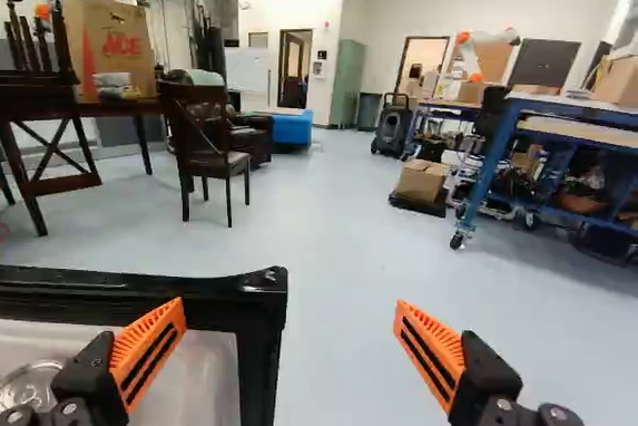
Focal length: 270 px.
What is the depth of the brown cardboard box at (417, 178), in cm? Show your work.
Actual span ~ 39.0 cm
Edge pixels: (401, 173), (441, 187)
Span in pixels = sqrt((441 - 401)**2 + (187 - 173)**2) = 42 px
Depth = focal length * actual span / span in pixels = 270 * 39.0 / 42 = 250.7 cm
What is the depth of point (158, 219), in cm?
201.7
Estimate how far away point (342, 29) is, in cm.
570.7
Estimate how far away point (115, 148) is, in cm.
336.3
